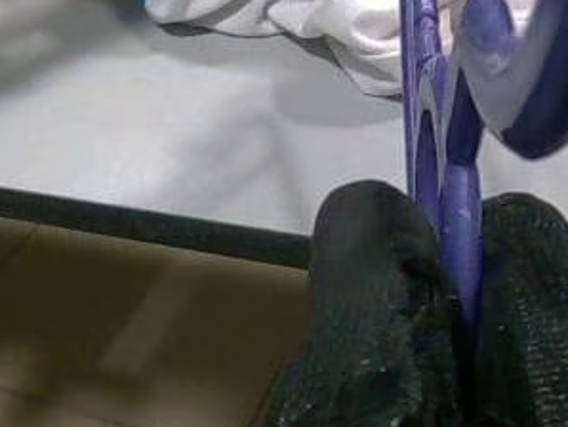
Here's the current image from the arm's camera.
Input: I need the depth offset of the grey table near (67, 77) relative to the spot at (159, 180), please.
Output: The offset in depth of the grey table near (67, 77) relative to the spot at (159, 180) is 65 millimetres.
Input: How far off is the spot at (212, 82) from whoever took this picture?
Output: Seen from the camera, the spot at (212, 82) lies at a depth of 313 millimetres.
Input: Relative to the camera, is the spot at (464, 214) nearer than the spot at (119, 56)?
Output: yes
Input: What's the spatial distance between the spot at (159, 180) and the grey table near (67, 77)?
Output: The real-world distance between the spot at (159, 180) and the grey table near (67, 77) is approximately 94 millimetres.
